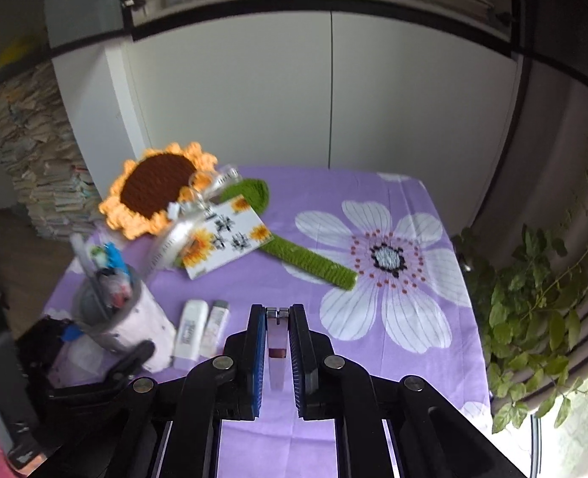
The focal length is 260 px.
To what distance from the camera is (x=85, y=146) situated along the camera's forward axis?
582 millimetres

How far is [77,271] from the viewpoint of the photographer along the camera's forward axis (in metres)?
0.298

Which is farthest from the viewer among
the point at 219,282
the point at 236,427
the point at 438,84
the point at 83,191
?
the point at 83,191

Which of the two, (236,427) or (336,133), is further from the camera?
(336,133)

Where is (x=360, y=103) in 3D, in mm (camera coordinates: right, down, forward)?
(165, -326, 556)

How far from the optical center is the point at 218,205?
0.341m

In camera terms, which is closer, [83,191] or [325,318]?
[325,318]

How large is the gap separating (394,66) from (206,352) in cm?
65.2

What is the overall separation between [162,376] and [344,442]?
23.1 centimetres

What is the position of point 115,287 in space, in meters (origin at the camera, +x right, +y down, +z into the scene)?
(-0.121, 0.033, 0.146)

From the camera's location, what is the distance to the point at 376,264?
0.314m

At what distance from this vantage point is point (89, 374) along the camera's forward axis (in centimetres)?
19.3

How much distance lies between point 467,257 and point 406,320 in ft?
1.434

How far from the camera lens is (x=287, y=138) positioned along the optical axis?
640mm

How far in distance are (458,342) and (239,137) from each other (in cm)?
64.8

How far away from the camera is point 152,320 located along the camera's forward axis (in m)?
0.190

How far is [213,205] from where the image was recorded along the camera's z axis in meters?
0.338

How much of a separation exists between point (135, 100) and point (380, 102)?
64.3 cm

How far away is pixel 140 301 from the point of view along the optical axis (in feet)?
0.566

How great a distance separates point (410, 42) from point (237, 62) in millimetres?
405

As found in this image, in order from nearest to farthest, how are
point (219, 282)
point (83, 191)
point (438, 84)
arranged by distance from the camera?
point (219, 282)
point (438, 84)
point (83, 191)

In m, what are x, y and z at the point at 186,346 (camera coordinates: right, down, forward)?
(-0.102, 0.104, 0.222)

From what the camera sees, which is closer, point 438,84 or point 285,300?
point 285,300
